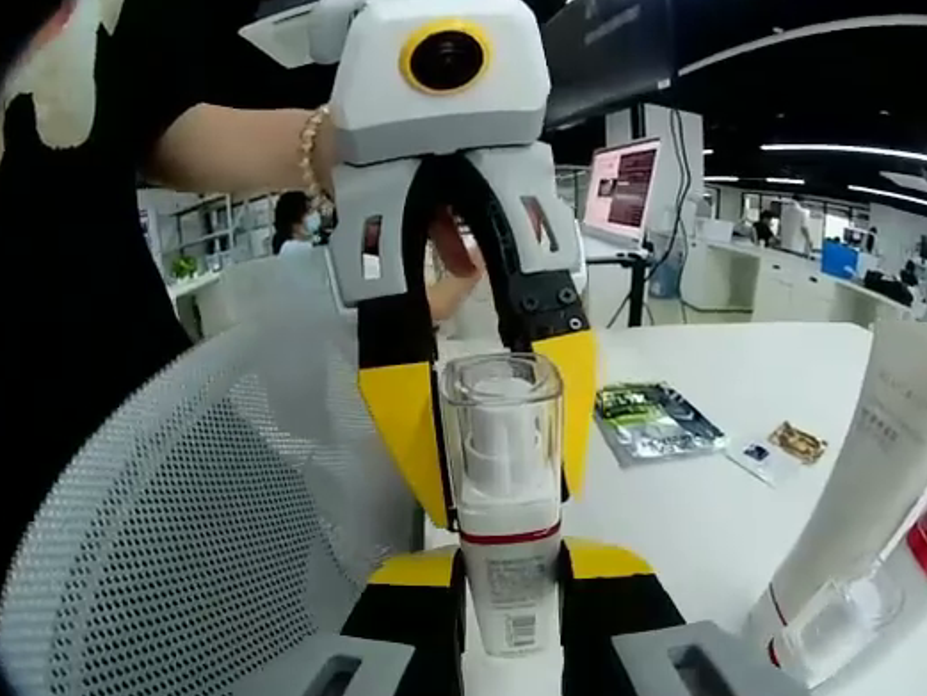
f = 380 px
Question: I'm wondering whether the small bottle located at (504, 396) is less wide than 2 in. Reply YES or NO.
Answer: YES

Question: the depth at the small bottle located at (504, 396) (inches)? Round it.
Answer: 3

